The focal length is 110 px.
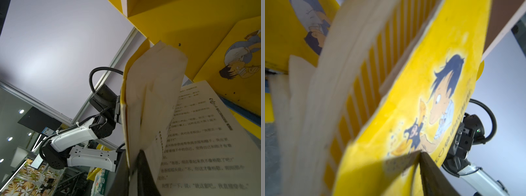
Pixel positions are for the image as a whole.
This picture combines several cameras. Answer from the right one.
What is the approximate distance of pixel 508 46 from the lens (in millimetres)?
754

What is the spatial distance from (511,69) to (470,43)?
95.3cm

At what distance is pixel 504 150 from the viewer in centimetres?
69.3

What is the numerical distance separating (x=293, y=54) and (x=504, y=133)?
99.5 cm

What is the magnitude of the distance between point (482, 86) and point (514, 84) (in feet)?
0.55

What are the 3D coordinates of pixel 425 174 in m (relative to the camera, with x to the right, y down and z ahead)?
(0.020, 0.047, 0.075)

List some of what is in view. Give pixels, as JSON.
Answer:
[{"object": "cover", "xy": [409, 101]}]

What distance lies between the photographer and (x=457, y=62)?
80mm

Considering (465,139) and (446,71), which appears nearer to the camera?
(446,71)

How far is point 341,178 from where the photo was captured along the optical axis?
0.147ft

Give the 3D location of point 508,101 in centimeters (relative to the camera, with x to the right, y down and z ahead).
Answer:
(69.8, 2.0, 71.9)

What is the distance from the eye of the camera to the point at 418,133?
0.07 metres

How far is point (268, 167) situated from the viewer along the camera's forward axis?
0.18 meters

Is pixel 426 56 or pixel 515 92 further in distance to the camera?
pixel 515 92

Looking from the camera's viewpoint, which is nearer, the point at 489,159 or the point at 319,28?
the point at 319,28

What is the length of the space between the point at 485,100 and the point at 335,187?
3.043 ft

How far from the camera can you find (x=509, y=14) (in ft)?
0.42

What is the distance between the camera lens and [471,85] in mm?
121
